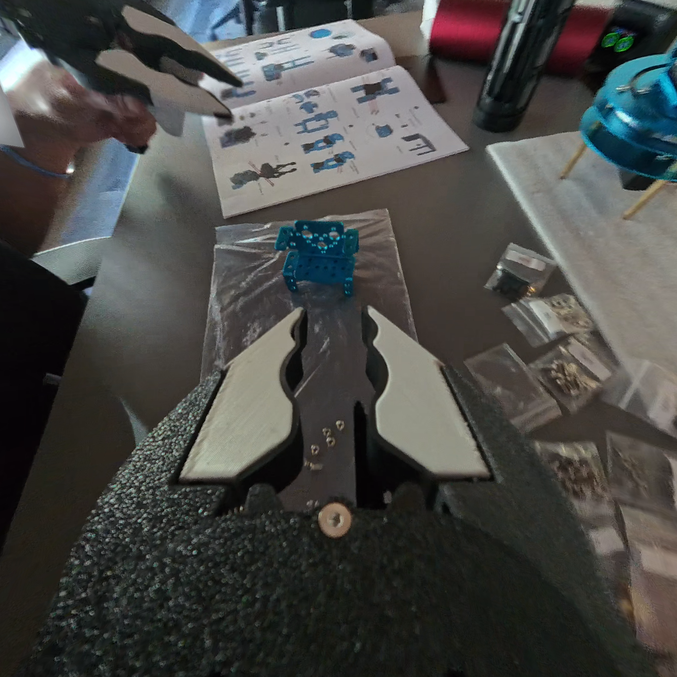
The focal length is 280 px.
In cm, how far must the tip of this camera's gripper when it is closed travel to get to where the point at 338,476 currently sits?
11.2

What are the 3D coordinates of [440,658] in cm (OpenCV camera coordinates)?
(1.3, 4.2, 3.8)

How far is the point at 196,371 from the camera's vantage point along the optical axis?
0.227 m

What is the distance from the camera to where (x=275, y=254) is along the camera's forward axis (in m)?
0.276

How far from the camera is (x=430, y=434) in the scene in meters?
0.072

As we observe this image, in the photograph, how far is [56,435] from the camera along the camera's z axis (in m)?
0.212

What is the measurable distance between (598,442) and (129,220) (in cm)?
46.4

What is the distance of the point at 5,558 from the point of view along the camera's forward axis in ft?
0.588

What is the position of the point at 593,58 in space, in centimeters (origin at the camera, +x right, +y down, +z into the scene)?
(34.2, -37.4, 38.0)

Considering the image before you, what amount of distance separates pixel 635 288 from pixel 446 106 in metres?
0.310

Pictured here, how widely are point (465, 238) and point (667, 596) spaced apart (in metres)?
0.265

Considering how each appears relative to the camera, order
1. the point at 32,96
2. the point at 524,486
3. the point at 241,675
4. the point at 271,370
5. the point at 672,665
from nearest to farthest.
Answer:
the point at 241,675, the point at 524,486, the point at 271,370, the point at 672,665, the point at 32,96

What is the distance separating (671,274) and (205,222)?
0.427 m

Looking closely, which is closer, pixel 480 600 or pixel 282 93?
pixel 480 600

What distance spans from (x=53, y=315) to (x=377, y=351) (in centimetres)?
31.0

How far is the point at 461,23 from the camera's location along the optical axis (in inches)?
14.60

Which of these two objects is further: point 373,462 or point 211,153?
point 211,153

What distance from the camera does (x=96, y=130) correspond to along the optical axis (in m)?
0.311

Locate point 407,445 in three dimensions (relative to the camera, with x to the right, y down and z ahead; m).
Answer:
(0.017, 0.026, 0.069)

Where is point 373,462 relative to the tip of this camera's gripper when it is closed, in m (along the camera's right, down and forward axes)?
(0.010, 0.048, -0.076)

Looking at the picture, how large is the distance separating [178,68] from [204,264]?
0.192 m

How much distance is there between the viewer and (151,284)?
0.887 feet

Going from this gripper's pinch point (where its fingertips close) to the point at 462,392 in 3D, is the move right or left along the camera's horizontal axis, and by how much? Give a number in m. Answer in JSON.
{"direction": "right", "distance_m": 0.038}

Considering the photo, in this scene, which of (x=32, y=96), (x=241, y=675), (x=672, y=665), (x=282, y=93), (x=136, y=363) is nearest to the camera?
(x=241, y=675)

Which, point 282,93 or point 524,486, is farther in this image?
point 282,93

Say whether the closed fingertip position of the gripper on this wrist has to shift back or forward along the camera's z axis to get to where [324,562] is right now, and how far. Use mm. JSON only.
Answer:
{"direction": "back", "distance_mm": 106}

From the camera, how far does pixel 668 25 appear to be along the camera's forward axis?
0.316m
